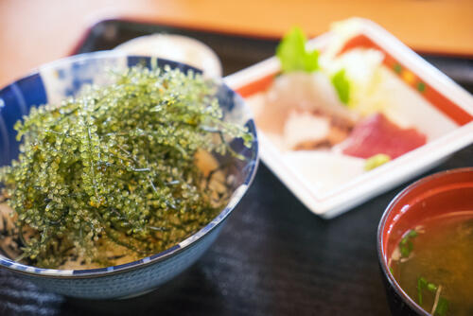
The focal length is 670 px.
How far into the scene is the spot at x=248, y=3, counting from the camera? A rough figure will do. 58 cm
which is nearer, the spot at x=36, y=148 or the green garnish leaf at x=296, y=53 the spot at x=36, y=148
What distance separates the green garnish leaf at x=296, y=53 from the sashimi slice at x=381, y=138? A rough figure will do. 8 cm
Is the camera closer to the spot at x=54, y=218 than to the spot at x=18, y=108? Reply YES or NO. YES
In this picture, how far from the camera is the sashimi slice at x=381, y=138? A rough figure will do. 44 cm
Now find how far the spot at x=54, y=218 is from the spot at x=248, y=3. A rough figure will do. 31 cm
